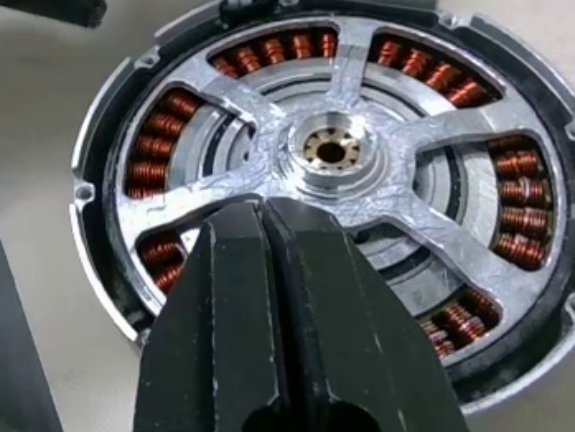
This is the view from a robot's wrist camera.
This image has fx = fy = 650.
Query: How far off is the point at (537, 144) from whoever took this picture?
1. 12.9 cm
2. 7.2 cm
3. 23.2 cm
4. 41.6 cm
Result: 1
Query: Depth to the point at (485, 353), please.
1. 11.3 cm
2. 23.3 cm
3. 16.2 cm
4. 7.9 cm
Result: 1
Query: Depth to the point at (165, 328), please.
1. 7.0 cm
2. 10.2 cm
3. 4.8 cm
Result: 1
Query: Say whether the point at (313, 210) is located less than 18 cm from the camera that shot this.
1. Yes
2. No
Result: 1
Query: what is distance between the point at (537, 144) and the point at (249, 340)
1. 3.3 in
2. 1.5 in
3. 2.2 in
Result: 1
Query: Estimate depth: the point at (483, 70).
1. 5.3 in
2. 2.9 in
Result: 1
